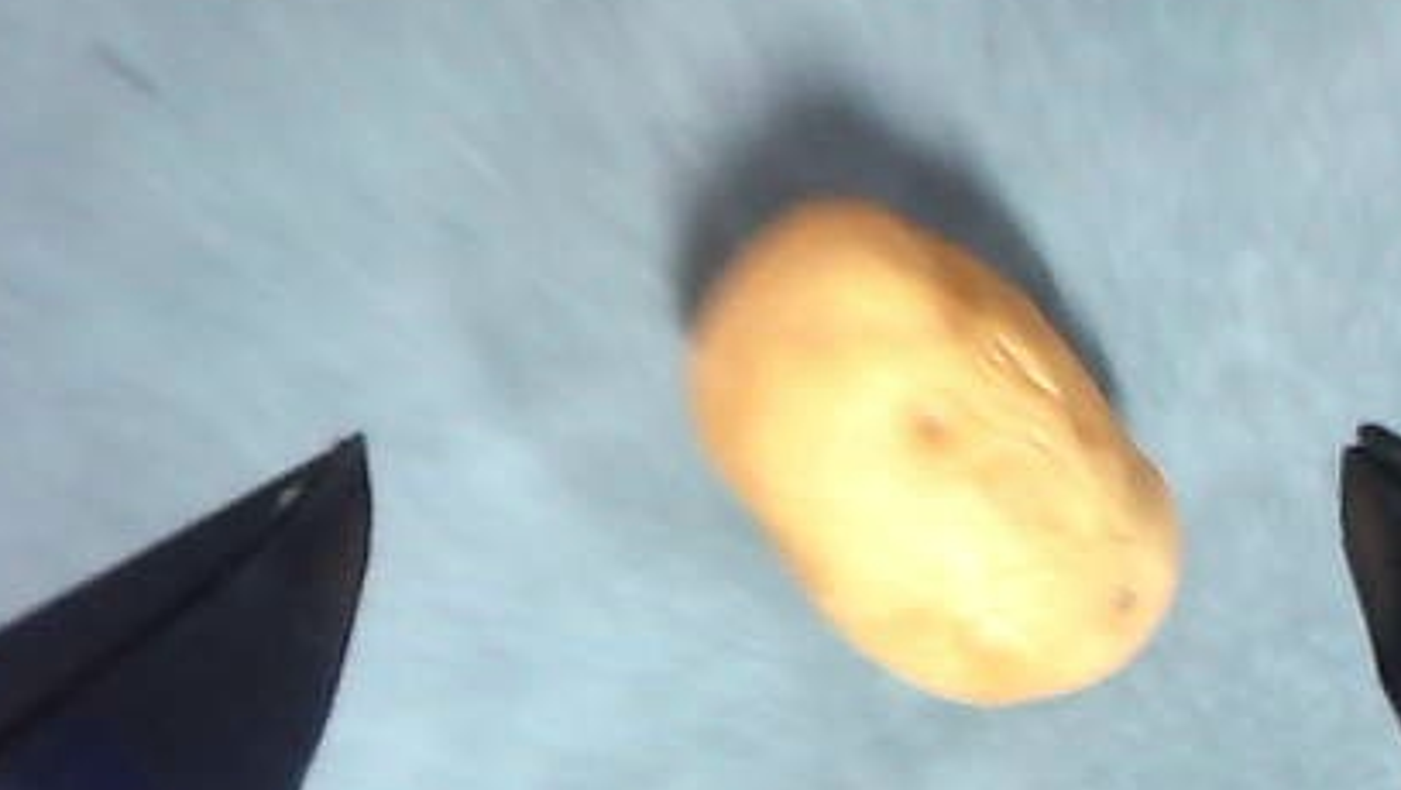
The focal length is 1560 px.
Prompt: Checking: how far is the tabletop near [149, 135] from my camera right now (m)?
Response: 0.261 meters.

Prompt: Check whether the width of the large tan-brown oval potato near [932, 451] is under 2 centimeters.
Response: No.

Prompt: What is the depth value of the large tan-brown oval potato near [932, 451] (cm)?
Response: 23.4 centimeters.

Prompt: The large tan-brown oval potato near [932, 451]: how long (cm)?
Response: 9.1 centimeters.

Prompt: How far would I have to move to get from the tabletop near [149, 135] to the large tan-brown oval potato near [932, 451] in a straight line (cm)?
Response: 14.1 centimeters.

